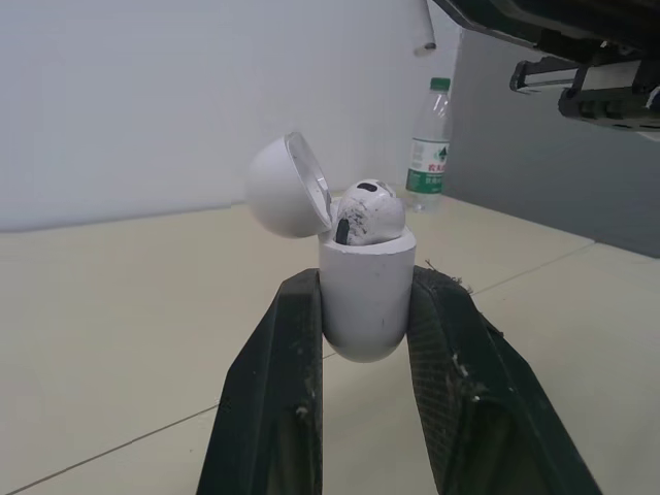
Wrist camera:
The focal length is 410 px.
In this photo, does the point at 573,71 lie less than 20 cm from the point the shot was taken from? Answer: Yes.
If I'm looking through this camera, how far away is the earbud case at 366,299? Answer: ~8.0 cm.
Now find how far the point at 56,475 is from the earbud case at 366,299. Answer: ~22.3 cm.
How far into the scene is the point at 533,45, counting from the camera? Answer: ~11.4 cm.
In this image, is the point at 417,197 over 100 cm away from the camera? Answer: No.
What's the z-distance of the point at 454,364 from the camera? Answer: ~6.3 cm.
